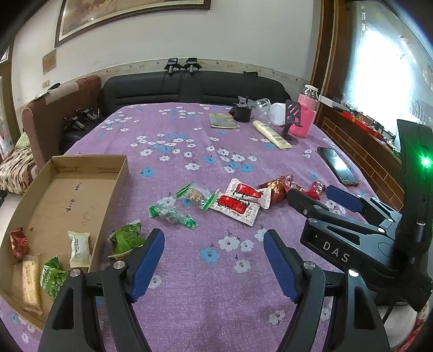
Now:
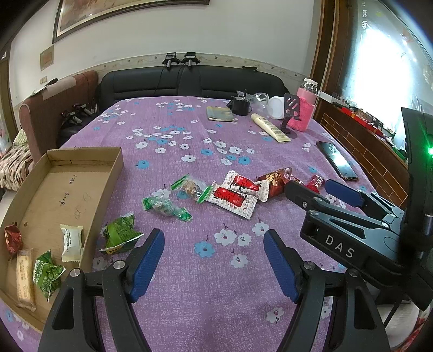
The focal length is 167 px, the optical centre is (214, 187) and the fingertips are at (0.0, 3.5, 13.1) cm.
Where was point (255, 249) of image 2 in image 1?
[258, 255]
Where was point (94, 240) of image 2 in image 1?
[101, 246]
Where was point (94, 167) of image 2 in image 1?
[99, 174]
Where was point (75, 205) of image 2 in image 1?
[81, 212]
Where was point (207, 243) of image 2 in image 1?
[211, 249]
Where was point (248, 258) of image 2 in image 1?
[250, 263]
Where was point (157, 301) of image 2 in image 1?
[164, 305]
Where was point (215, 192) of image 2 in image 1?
[219, 200]
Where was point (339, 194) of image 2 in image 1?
[339, 199]
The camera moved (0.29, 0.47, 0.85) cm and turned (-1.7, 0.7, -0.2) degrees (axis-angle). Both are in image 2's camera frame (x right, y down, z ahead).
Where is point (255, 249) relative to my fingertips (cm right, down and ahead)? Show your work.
In image 1: (258, 255)
Lens distortion: small
Without the rotation = (258, 255) rotated by (1.7, -0.7, 0.2) degrees = (255, 249)
Disparity in x = 255 - 255 = 0 px, too small to triangulate
Depth ≈ 18.8 cm
Right of the camera ≈ 5.0 cm
Down from the camera ≈ 7.6 cm
From the fingertips = (right, down, depth) - fingertips = (5.0, 7.6, 18.8) - (0.0, 3.5, 13.1) = (5.0, 4.1, 5.7) cm
Is that point where the fingertips would close? no
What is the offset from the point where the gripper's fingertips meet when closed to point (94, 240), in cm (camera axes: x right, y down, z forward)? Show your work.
In image 1: (101, 246)
Lens distortion: too large to triangulate
Depth ≈ 14.9 cm
Right of the camera ≈ -13.9 cm
Down from the camera ≈ 6.1 cm
From the fingertips = (right, down, depth) - fingertips = (-13.9, 6.1, 14.9) - (0.0, 3.5, 13.1) = (-13.9, 2.6, 1.8) cm
Is that point where the fingertips would close? no
